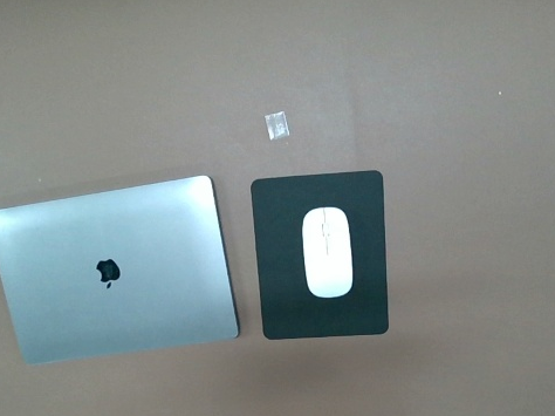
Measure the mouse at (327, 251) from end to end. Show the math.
True span ≈ 11.4 cm
Endpoints: (324, 206), (330, 296)
Apparent span = √((330 - 324)² + (296 - 206)²) = 90 px
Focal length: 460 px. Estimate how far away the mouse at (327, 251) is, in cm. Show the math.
Depth = focal length · true span / apparent span = 460 · 11.4 / 90 = 58.3 cm
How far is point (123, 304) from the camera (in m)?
0.587
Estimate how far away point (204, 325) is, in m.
0.587
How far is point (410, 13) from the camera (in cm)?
51.3
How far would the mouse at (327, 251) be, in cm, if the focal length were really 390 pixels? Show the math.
Depth = focal length · true span / apparent span = 390 · 11.4 / 90 = 49.4 cm
